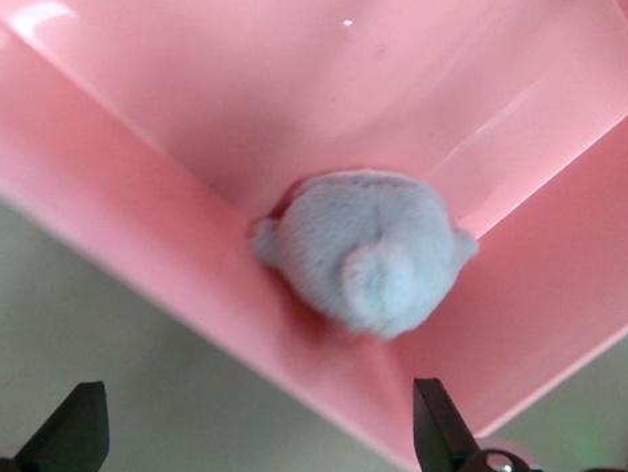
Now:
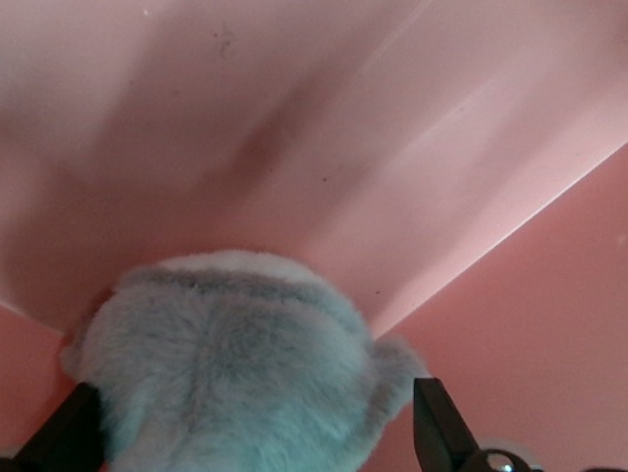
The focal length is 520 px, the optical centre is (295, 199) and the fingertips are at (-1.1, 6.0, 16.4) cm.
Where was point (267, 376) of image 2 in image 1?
[414, 222]
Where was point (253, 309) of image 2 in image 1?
[398, 191]
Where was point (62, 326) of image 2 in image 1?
[253, 226]
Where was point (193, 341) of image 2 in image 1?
[371, 205]
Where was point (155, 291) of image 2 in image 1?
[336, 186]
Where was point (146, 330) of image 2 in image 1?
[340, 203]
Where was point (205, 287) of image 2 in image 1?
[365, 183]
